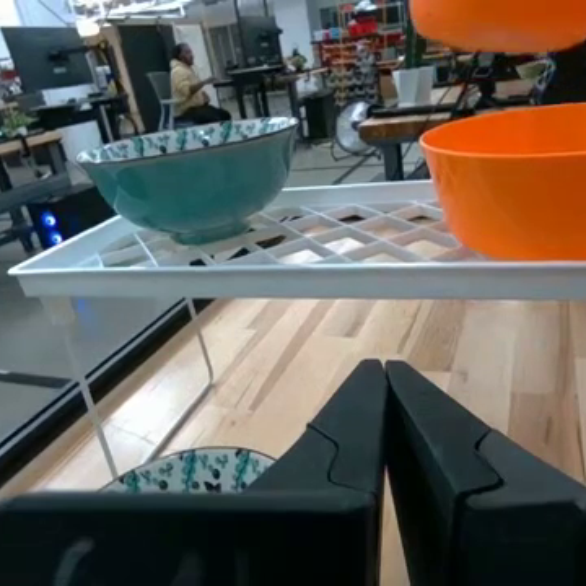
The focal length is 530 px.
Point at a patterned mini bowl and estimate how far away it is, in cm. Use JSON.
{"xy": [184, 179], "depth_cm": 25.6}
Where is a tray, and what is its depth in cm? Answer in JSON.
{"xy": [350, 241], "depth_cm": 27.0}
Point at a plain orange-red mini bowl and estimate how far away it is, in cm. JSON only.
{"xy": [572, 181], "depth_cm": 18.1}
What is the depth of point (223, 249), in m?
0.272
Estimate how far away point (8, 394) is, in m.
2.013
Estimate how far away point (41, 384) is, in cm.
203.6
